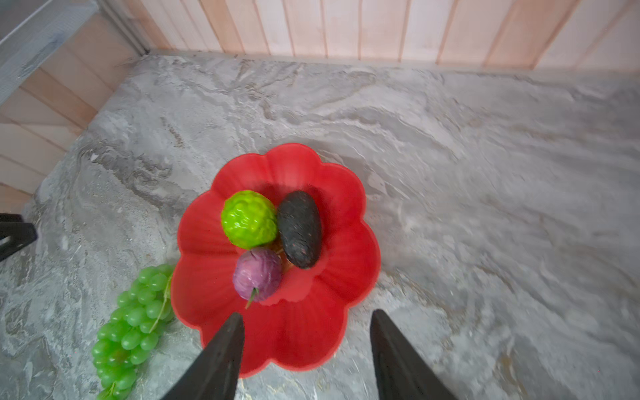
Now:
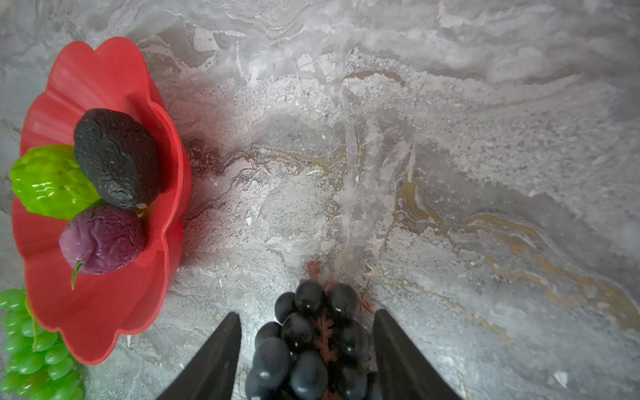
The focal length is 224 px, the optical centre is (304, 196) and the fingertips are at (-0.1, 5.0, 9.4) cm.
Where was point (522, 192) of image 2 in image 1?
out of view
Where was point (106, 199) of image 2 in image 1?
[288, 252]
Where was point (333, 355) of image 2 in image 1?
out of view
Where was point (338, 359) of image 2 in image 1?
out of view
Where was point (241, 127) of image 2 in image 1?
[389, 250]
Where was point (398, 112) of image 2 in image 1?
[507, 307]
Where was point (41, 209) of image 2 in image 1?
[235, 234]
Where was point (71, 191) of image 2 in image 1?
[261, 231]
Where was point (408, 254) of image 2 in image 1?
out of view
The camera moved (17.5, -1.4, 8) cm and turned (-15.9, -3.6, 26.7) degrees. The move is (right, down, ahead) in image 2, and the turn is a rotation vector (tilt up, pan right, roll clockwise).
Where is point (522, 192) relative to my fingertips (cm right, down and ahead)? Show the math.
Same point in image 1: out of view, so can't triangulate
Estimated depth ≈ 11.7 cm
Right of the camera = (x - centre x) × depth / focal length = (522 - 304) × 11.7 / 224 = 11.4 cm
Down from the camera = (y - centre y) × depth / focal length = (192 - 196) × 11.7 / 224 = -0.2 cm
From the fingertips = (right, down, depth) - fingertips = (11.4, -0.2, 11.7) - (-0.1, 5.0, 9.4) = (11.5, -5.2, 2.3) cm
Between the fingers? no
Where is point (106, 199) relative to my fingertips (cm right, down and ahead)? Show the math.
Same point in image 1: (288, 252)
Lens distortion: small
Corrected for the turn = (288, 252) rotated by (15.9, 3.6, -26.7) degrees = (314, 189)
Shift in x = 314 - 106 = 208 px
Pixels from centre = 314 - 304 = 10 px
Depth = (focal length × move right - pixels from centre × move ahead) / shift = (224 × 17.5 - 10 × 8) / 208 = (3920 - 80) / 208 = 3840 / 208 = 18.5 cm
Right of the camera = (x - centre x) × depth / focal length = (106 - 304) × 18.5 / 224 = -16.4 cm
Down from the camera = (y - centre y) × depth / focal length = (199 - 196) × 18.5 / 224 = 0.2 cm
From the fingertips = (right, down, depth) - fingertips = (-16.4, 0.2, 18.5) - (-0.1, 5.0, 9.4) = (-16.3, -4.8, 9.1) cm
Between the fingers? no
